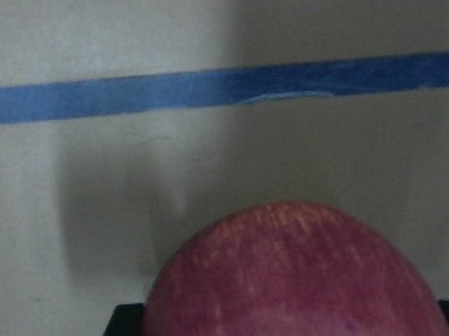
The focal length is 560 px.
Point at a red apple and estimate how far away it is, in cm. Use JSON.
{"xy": [285, 307], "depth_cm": 11.7}
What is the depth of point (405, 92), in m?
0.157
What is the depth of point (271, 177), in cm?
16.0
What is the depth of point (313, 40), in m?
0.151
